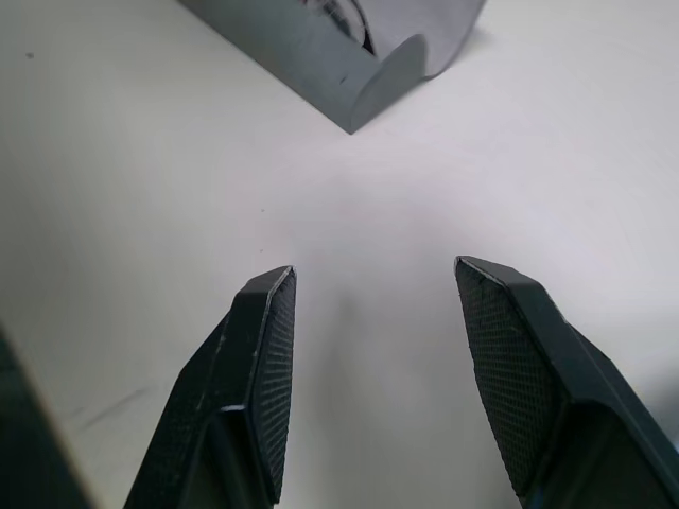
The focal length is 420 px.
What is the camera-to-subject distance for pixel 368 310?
14.3 centimetres

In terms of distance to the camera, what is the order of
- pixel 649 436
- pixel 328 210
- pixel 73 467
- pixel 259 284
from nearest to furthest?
pixel 649 436 < pixel 259 284 < pixel 73 467 < pixel 328 210

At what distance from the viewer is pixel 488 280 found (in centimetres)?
8.1

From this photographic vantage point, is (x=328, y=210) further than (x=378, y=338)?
Yes

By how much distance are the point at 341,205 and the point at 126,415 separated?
0.11m

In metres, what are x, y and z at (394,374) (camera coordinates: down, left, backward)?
(0.036, -0.017, -0.122)

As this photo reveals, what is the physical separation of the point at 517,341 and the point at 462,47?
22.4cm

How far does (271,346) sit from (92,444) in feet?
0.30

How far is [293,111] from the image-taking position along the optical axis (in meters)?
0.20

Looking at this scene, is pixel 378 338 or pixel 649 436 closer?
pixel 649 436

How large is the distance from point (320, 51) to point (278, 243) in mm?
88

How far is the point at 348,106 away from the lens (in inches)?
7.18

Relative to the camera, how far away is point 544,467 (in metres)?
0.06

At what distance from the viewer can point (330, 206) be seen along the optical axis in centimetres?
17.5

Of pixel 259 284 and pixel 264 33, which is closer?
pixel 259 284

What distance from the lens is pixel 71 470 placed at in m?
0.12

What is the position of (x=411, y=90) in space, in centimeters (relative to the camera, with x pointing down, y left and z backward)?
(-8.5, -4.0, -22.0)

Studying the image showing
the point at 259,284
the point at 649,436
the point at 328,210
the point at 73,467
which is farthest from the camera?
the point at 328,210

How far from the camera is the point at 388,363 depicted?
0.414 feet

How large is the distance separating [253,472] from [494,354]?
1.85 inches

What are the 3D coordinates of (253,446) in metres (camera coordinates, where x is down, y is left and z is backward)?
(0.029, 0.012, -0.061)

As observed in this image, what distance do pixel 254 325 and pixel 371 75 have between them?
138 mm

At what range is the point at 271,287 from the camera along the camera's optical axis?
0.08m
